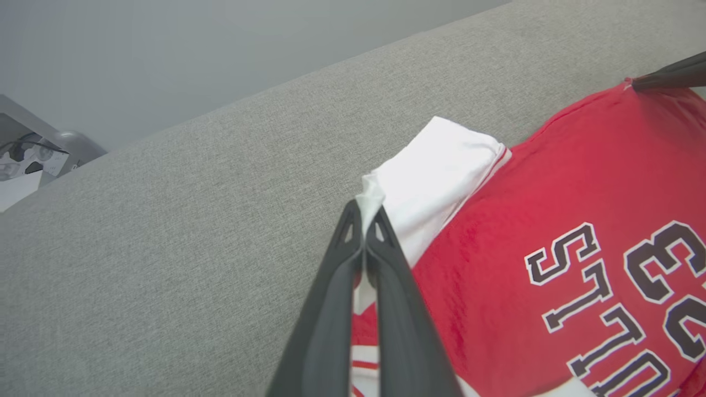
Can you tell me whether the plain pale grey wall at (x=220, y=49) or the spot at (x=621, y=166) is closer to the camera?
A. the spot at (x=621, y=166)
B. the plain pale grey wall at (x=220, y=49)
A
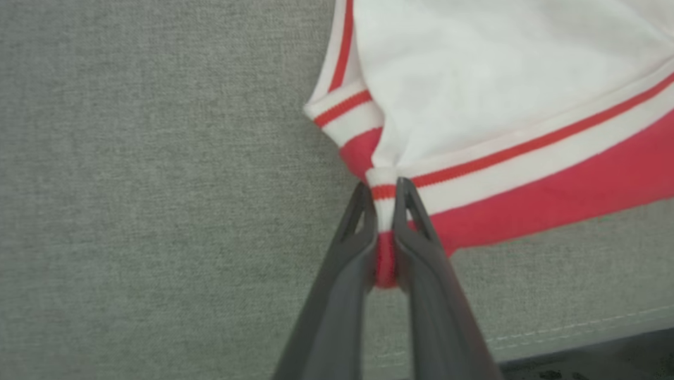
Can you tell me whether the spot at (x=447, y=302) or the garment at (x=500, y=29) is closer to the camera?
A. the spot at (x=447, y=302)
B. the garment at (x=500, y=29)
A
